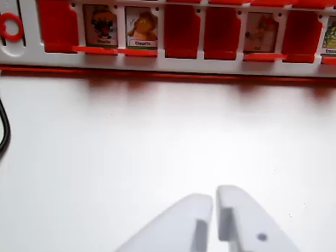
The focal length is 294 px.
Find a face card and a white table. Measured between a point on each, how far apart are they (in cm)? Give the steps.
Face card: pixel (104, 27), depth ≈ 23.3 cm
White table: pixel (163, 141), depth ≈ 23.0 cm
Gap across the image ≈ 10.2 cm
Depth gap = 23.3 - 23.0 = 0.3 cm
Total distance = √(gap across the image² + depth gap²) = √(10.2² + 0.3²) = 10.2 cm
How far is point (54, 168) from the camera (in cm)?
21.9
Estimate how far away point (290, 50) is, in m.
0.237
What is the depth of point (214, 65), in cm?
24.2
